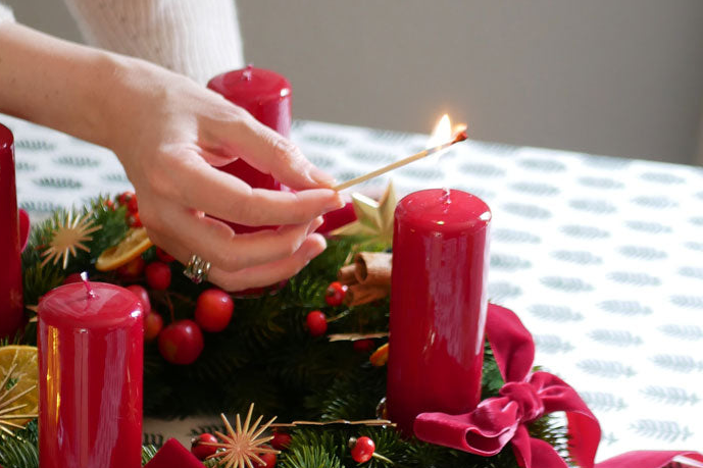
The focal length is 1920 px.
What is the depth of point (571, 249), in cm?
135.5
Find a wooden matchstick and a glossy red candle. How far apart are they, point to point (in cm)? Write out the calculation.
Wooden matchstick: at (405, 159), depth ≈ 105.6 cm
Glossy red candle: at (436, 305), depth ≈ 102.3 cm
Difference in the image plane ≈ 8.3 cm
Depth difference = 105.6 − 102.3 = 3.3 cm
Distance = √(difference in the image plane² + depth difference²) = √(8.3² + 3.3²) = 8.9 cm
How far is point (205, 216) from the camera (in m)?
1.10
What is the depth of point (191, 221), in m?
1.09
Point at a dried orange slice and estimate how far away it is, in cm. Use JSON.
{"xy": [12, 372], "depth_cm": 108.2}
